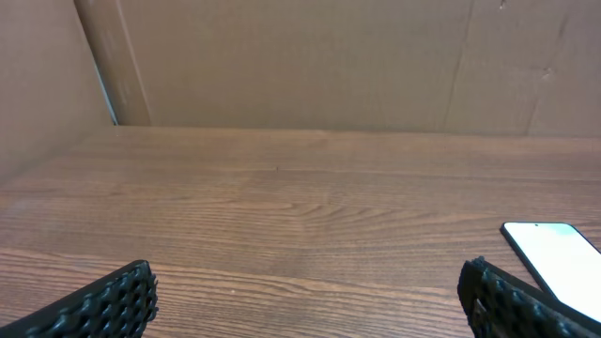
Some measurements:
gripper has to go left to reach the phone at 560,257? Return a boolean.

False

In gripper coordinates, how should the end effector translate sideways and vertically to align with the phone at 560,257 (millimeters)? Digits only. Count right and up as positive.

259, -140

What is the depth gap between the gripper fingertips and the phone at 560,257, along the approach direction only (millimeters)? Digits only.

162

